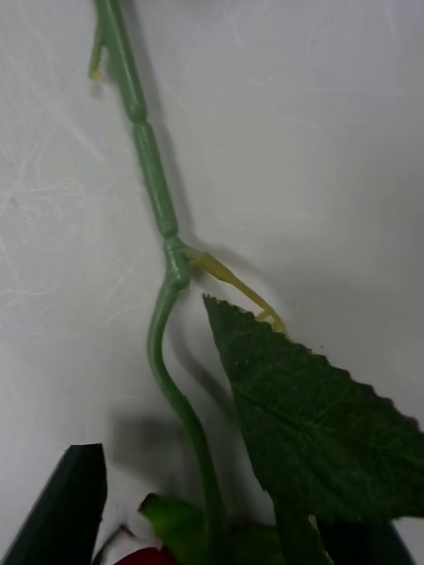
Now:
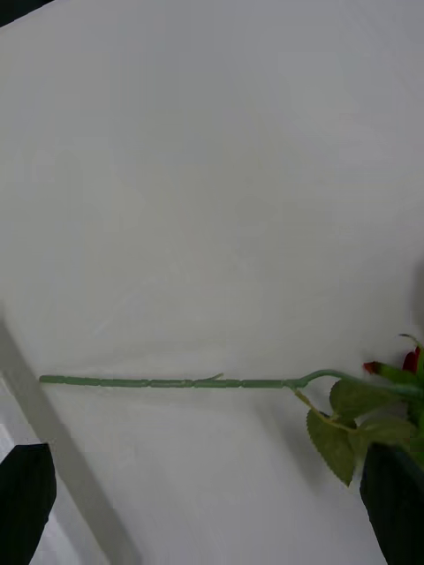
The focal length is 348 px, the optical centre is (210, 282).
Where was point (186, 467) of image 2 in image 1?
out of view
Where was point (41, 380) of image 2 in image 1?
out of view
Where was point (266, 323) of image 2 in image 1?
out of view
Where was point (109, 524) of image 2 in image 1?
out of view
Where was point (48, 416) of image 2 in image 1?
out of view
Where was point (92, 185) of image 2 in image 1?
out of view
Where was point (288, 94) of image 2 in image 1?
out of view
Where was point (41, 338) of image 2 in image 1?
out of view
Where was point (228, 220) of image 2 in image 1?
out of view
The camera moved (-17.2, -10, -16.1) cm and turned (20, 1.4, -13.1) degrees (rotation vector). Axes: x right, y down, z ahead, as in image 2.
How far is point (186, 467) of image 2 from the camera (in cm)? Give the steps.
In image 1: out of view, so can't triangulate
Depth by eye ≈ 26.1 cm
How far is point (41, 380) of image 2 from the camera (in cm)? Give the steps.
In image 1: out of view, so can't triangulate
Depth by eye ≈ 27.5 cm
